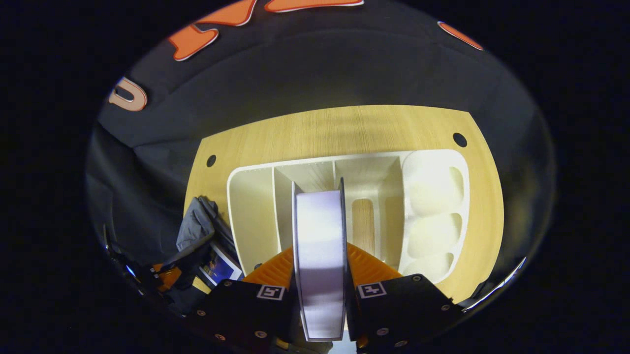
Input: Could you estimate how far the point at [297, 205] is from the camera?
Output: 122 millimetres.
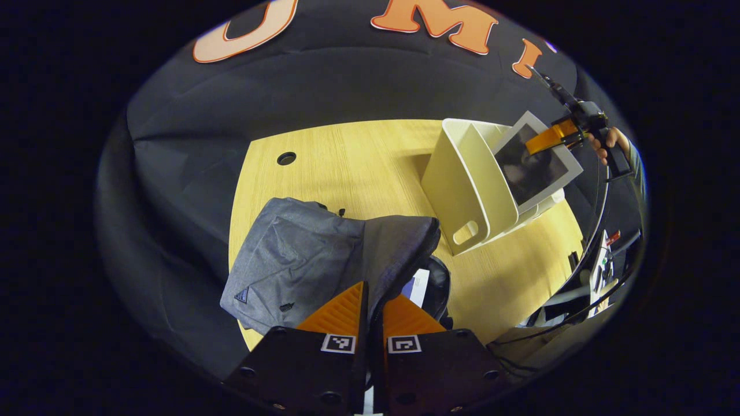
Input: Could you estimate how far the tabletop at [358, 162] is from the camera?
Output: 469 millimetres.
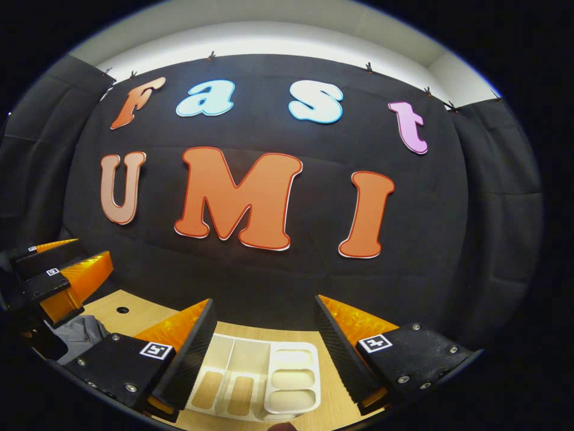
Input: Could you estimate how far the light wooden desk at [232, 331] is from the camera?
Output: 536 millimetres.
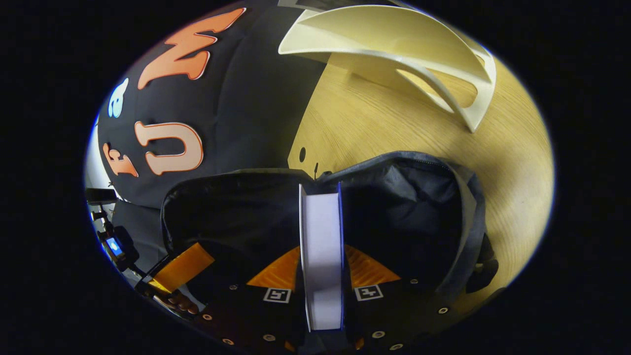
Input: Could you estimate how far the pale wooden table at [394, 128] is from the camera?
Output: 204 millimetres.
